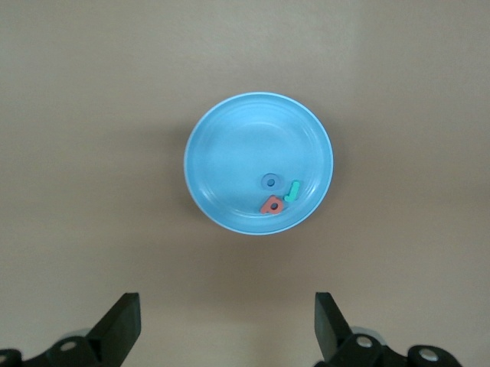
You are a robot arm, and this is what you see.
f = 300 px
which way to nudge the arm for the blue plate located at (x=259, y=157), left or right right
Forward gap along the gripper's axis between gripper tips and the blue plate (cm)? approx. 25.4 centimetres
To point my fingers straight at the blue plate, up or down in my image? up
